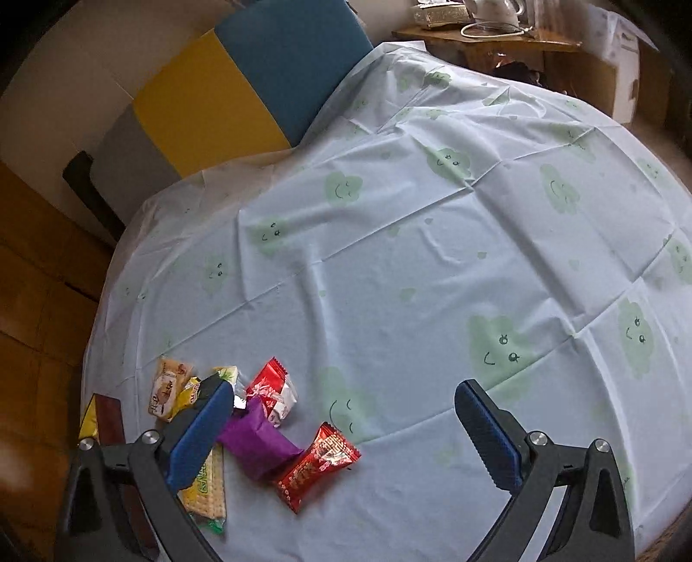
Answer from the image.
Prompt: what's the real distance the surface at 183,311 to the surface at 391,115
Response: 21.5 inches

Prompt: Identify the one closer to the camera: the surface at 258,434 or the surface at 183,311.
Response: The surface at 258,434

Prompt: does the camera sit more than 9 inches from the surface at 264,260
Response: Yes

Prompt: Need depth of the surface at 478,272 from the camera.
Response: 7.6 inches

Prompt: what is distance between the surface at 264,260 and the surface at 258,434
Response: 7.5 inches

